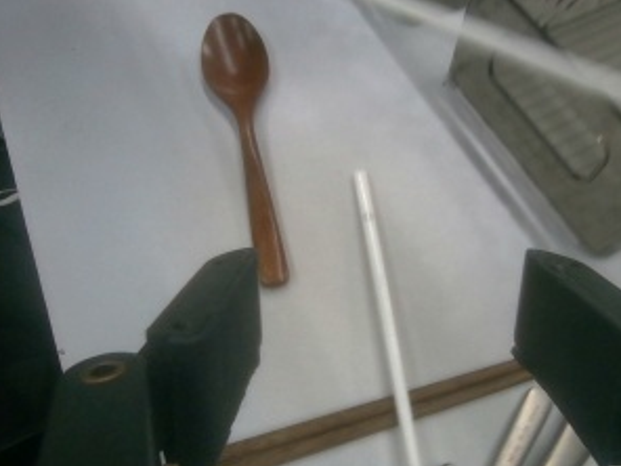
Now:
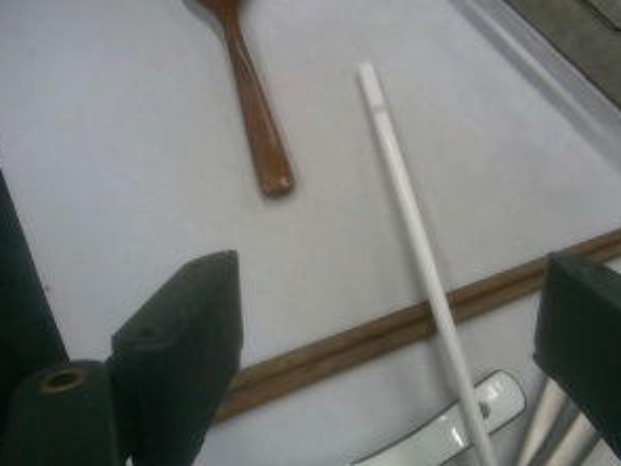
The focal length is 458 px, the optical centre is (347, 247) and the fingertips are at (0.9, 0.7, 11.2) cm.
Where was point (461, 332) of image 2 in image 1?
[420, 425]
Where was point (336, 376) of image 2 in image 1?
[309, 457]
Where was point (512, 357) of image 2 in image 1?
[461, 452]
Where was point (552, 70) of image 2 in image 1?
[522, 191]
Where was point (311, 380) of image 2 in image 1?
[287, 459]
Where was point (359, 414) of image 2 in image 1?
out of view
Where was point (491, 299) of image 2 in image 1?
[449, 399]
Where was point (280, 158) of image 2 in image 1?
[278, 254]
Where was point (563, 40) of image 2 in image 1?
[533, 167]
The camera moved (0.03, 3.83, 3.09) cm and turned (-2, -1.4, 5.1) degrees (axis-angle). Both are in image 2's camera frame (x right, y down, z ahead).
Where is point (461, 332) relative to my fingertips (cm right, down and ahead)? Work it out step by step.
Match in image 1: (420, 425)
Lens distortion: small
Without the rotation = (420, 425) rotated by (2, 1.4, -5.1) degrees = (445, 400)
Shift in y = 400 − 332 = 68 px
Pixels from centre = 400 − 247 = 153 px
Depth = (focal length × move down − pixels from centre × move ahead) / shift = (458 × 3.83 − 153 × 3.09) / 68 = (1754.14 − 472.77) / 68 = 1281.37 / 68 = 18.8 cm
Right of the camera = (x − centre x) × depth / focal length = (461 − 347) × 18.8 / 458 = 4.7 cm
Down from the camera = (y − centre y) × depth / focal length = (332 − 247) × 18.8 / 458 = 3.5 cm
Offset = (right, down, depth) − fingertips = (4.7, 3.5, 18.8) − (0.9, 0.7, 11.2) = (3.8, 2.8, 7.6) cm
If I closed now, would that point be between the fingertips? no
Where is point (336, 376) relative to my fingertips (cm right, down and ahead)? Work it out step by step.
Match in image 1: (309, 457)
Lens distortion: small
Without the rotation = (309, 457) rotated by (2, 1.4, -5.1) degrees = (339, 440)
Shift in y = 440 − 376 = 64 px
Pixels from centre = 440 − 247 = 193 px
Depth = (focal length × move down − pixels from centre × move ahead) / shift = (458 × 3.83 − 193 × 3.09) / 64 = (1754.14 − 596.37) / 64 = 1157.77 / 64 = 18.1 cm
Right of the camera = (x − centre x) × depth / focal length = (336 − 347) × 18.1 / 458 = -0.4 cm
Down from the camera = (y − centre y) × depth / focal length = (376 − 247) × 18.1 / 458 = 5.1 cm
Offset = (right, down, depth) − fingertips = (-0.4, 5.1, 18.1) − (0.9, 0.7, 11.2) = (-1.3, 4.4, 6.9) cm
If I closed now, would that point be between the fingertips? no
